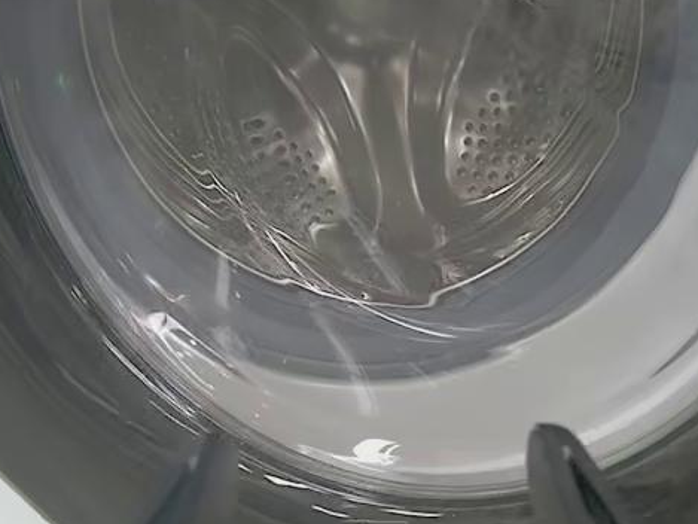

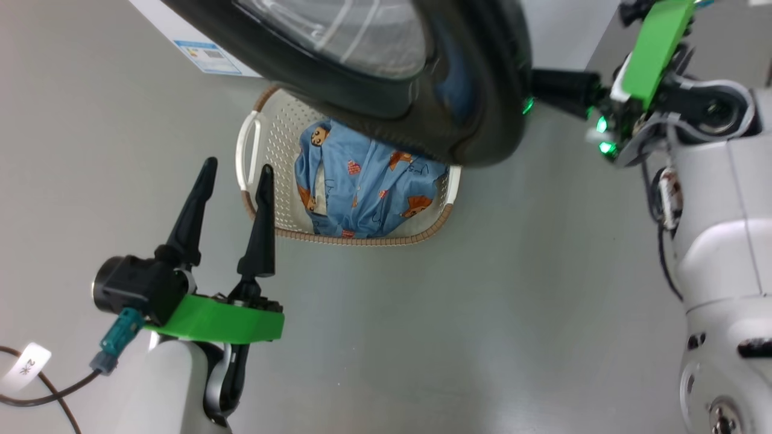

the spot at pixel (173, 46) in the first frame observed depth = 345 millimetres.
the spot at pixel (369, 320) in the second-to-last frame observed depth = 398 millimetres.
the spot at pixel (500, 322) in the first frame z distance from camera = 389 millimetres.
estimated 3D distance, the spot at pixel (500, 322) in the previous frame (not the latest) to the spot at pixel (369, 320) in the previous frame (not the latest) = 71 millimetres.
